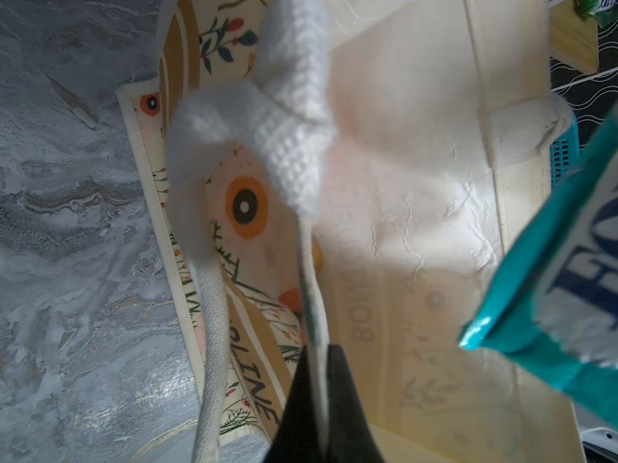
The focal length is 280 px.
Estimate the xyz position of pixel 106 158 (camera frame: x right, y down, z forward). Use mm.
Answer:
(-192, -65, 273)

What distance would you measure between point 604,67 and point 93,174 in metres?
0.88

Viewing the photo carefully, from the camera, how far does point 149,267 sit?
292 mm

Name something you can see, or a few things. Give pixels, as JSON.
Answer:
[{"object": "white strap handle", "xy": [293, 117]}]

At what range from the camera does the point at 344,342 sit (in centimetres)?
28.2

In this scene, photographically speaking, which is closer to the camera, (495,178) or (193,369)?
(495,178)

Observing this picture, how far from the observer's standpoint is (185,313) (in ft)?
1.01

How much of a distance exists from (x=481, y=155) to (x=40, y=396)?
419 millimetres

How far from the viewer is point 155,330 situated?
0.29 metres

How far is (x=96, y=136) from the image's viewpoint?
269 mm

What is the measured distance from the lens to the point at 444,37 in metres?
0.17

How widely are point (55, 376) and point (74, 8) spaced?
0.31 m

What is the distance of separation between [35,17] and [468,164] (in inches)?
15.45

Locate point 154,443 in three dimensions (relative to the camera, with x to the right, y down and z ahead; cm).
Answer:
(-15.5, 20.0, 29.9)

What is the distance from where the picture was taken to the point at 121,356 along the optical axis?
0.28 metres

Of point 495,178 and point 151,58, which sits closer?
point 495,178

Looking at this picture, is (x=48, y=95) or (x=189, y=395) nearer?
(x=48, y=95)

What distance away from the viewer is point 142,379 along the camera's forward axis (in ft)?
0.96
